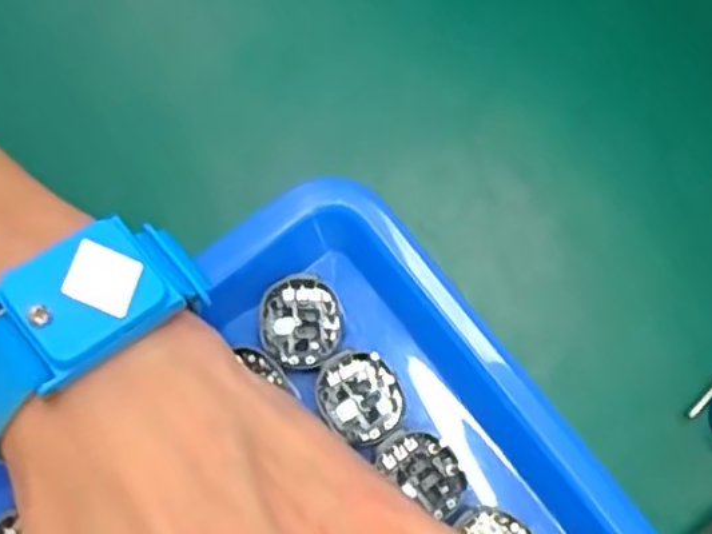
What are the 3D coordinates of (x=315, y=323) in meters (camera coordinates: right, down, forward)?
(-0.012, 0.017, 0.256)

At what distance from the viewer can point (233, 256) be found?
250 millimetres

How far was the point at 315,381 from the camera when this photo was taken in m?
0.253

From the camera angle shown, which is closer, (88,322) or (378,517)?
(88,322)

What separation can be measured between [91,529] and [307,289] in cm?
10.1

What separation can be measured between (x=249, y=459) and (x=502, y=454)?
91 millimetres

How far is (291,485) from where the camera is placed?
0.197 meters

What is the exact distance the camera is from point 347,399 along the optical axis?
0.821 ft

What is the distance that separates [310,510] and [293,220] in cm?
9.0

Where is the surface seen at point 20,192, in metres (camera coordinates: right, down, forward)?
(-0.089, -0.020, 0.224)

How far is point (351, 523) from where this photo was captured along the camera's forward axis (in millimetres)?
199

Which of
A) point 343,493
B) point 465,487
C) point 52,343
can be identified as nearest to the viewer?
point 52,343

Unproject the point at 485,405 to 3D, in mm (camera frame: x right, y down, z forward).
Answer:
(39, 42, 252)

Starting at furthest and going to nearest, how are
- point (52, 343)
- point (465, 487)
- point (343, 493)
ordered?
1. point (465, 487)
2. point (343, 493)
3. point (52, 343)

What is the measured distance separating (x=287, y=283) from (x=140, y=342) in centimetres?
7.2

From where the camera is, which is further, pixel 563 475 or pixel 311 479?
pixel 563 475

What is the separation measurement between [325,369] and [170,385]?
68 millimetres

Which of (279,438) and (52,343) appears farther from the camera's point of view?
(279,438)

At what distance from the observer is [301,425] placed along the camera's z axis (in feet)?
0.686

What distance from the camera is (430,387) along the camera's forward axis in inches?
10.06

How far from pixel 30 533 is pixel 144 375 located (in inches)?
1.69

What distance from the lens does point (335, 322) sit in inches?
10.13

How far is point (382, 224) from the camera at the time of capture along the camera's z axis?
0.252 meters
